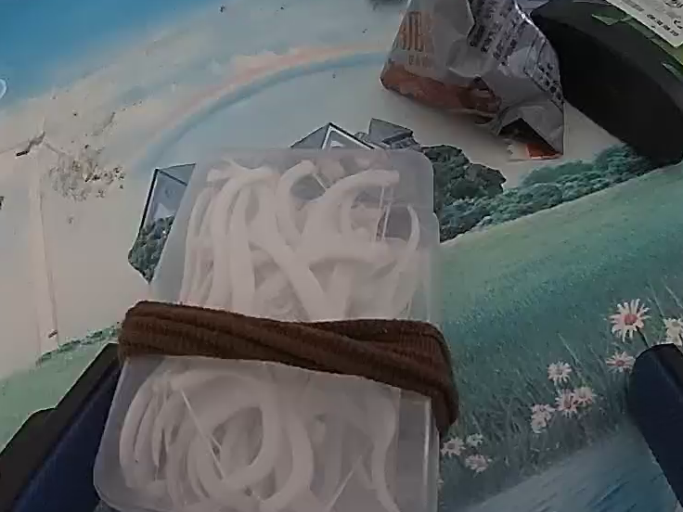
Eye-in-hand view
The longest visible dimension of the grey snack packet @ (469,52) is 44 mm.
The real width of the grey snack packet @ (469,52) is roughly 31 mm.
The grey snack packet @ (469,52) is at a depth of 130 mm.
